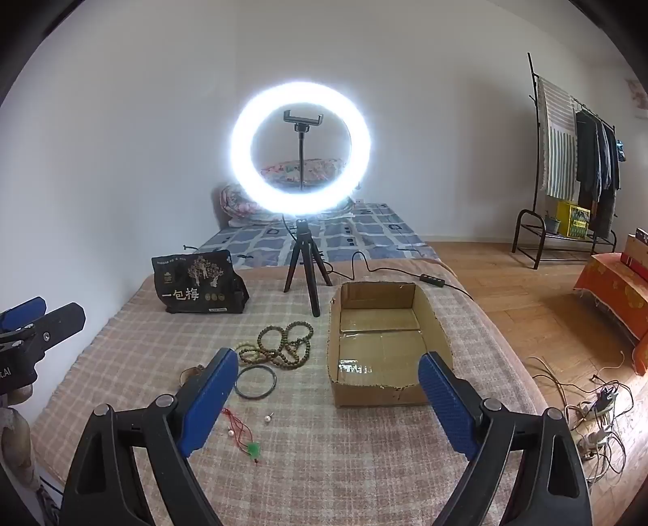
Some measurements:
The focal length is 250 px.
**How far is pixel 247,232 from where the picture was taken? Give it in inches. Return JSON.**
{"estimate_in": 47.3}

**From this vantage point, how far off is pixel 503,317? Give it in inches. Return JSON.**
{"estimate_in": 37.2}

**Tell me how far into the scene pixel 268,235 sits, measured from the camera. Give it in inches. Return JSON.**
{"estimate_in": 43.9}

